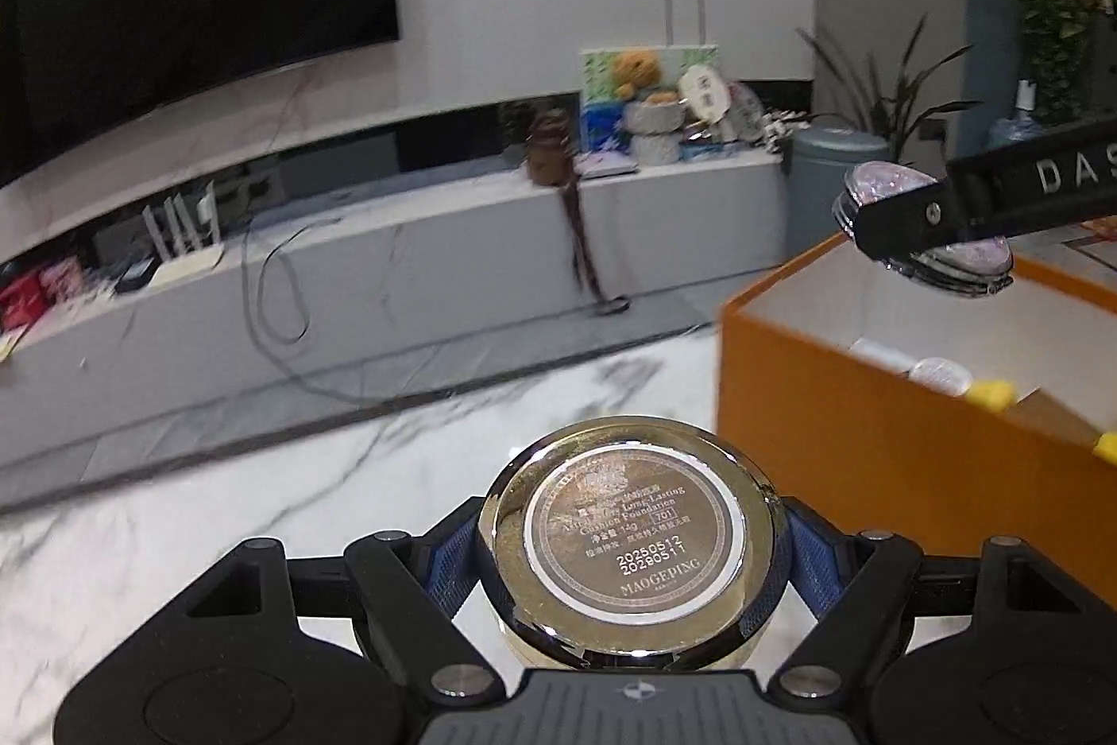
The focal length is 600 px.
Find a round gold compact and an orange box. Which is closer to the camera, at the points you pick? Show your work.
Round gold compact: at (633, 540), depth ≈ 12.3 cm
Orange box: at (875, 451), depth ≈ 25.8 cm
Compare the depths: 12.3 < 25.8
Answer: round gold compact
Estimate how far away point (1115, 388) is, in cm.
32.6
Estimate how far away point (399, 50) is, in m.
1.18
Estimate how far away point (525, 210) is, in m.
1.24
